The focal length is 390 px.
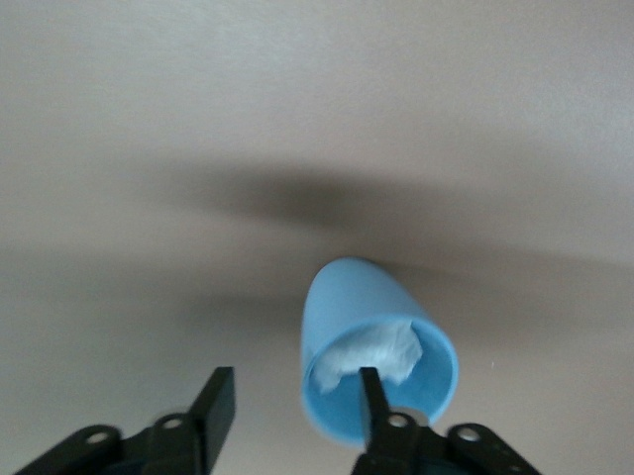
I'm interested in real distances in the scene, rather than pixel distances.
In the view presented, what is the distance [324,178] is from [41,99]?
179 mm

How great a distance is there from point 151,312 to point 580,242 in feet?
1.091

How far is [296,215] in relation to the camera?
268mm

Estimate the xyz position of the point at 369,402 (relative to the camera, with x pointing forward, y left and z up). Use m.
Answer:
(0.129, -0.017, -0.054)

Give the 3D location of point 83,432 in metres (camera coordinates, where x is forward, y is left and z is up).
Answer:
(0.106, 0.066, -0.053)

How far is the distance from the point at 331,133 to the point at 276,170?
0.044 meters

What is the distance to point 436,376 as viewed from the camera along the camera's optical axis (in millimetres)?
217

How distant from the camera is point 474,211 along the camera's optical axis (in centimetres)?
28.1

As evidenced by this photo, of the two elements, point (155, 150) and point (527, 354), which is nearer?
point (155, 150)

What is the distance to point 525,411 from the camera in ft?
1.158

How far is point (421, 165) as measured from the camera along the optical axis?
10.44 inches

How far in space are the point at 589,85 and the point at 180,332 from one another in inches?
13.32

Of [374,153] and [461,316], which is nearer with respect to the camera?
[374,153]

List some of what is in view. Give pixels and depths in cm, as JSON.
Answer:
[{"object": "cup", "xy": [367, 346], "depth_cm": 22.7}]

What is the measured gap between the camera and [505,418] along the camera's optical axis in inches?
13.91

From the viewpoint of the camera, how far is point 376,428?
11.3cm

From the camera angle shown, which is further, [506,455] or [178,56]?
[178,56]

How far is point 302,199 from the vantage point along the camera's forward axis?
0.265 metres
